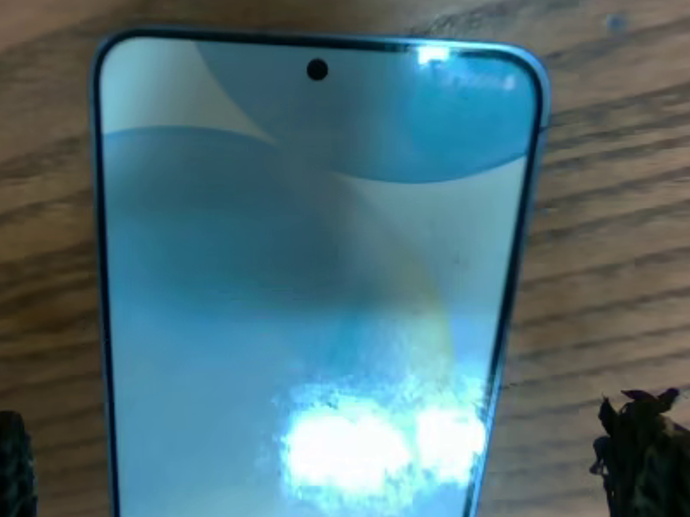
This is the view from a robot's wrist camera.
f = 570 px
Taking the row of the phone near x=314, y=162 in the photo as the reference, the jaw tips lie below it.
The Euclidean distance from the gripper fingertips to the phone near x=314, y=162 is 5 cm.
